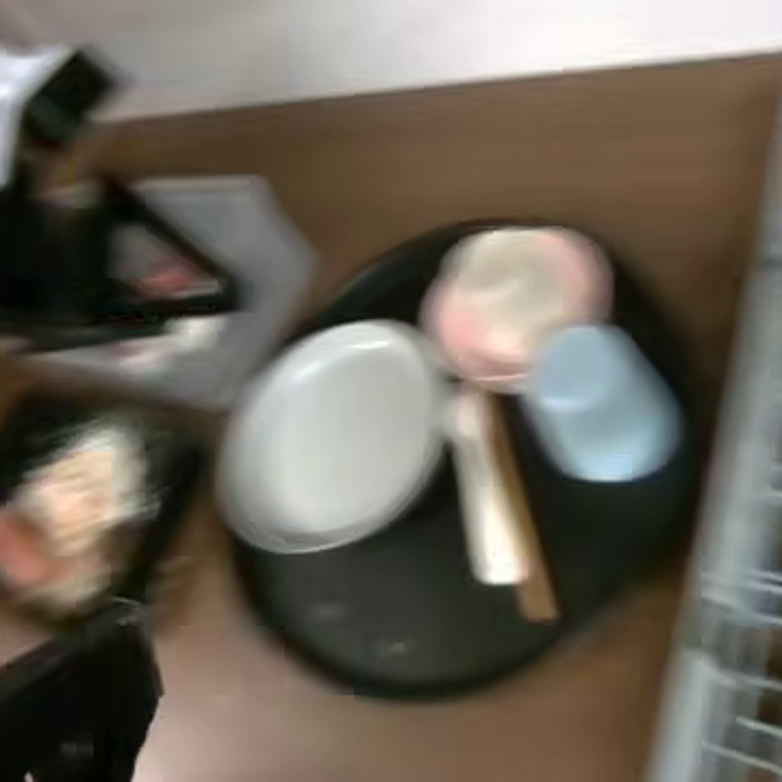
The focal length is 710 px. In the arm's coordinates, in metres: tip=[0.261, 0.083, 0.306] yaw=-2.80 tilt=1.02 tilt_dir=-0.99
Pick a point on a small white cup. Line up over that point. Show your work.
Small white cup: at (596, 398)
Going straight down, the gripper lands at: (716, 771)
Gap right in the image ≈ -0.029 m
Gap up in the image ≈ 0.174 m
Image right, in the arm's axes = (cos(yaw), sin(yaw)) = (cos(-2.80), sin(-2.80)) = (-0.942, -0.335)
Image up, in the arm's axes = (-sin(yaw), cos(yaw)) = (0.335, -0.942)
Move = gap right × image right + gap up × image up = -0.029 × (-0.942, -0.335) + 0.174 × (0.335, -0.942) = (0.086, -0.154) m
Goal = tip + move = (0.261, 0.083) + (0.086, -0.154) = (0.347, -0.071) m
Distance to move = √(0.086² + (-0.154)²) = 0.176 m
Already lined up (within 0.02 m)? 0.176 ≥ 0.02, so no
